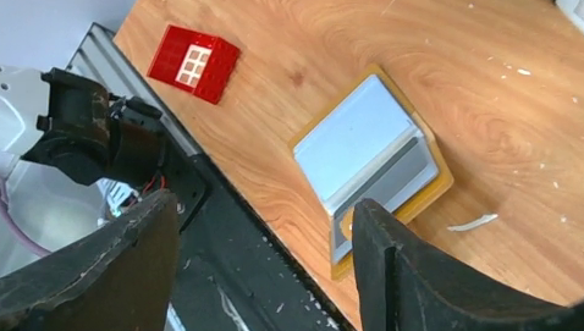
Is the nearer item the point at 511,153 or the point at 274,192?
the point at 511,153

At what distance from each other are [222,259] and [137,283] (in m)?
0.38

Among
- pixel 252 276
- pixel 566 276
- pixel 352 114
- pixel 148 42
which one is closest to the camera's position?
pixel 566 276

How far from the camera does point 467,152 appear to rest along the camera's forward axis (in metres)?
0.36

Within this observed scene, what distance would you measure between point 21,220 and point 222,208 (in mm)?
415

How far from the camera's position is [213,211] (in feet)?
1.64

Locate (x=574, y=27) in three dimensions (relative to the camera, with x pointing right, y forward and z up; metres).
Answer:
(0.182, 0.334, 0.089)

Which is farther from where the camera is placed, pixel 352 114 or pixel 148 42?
pixel 148 42

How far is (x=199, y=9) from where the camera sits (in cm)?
60.3

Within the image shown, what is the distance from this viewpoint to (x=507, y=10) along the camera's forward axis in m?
0.36

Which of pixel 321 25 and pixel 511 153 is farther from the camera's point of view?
pixel 321 25

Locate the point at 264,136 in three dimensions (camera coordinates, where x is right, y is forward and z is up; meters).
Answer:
(-0.026, 0.485, 0.028)

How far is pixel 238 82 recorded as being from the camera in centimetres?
52.8

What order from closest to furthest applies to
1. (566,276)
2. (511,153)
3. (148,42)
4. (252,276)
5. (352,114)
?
(566,276) < (511,153) < (352,114) < (252,276) < (148,42)

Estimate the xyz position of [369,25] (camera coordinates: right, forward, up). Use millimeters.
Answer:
(66, 440, 119)

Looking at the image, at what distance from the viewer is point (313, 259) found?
417mm

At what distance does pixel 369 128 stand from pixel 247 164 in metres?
0.14

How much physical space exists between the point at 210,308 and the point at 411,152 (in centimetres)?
23.1

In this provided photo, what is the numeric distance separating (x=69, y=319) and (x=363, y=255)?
0.06 metres

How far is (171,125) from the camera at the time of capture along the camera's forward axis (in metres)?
0.58

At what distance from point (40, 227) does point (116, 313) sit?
2.254 feet

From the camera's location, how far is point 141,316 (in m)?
0.11

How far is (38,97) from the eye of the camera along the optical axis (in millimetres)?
445
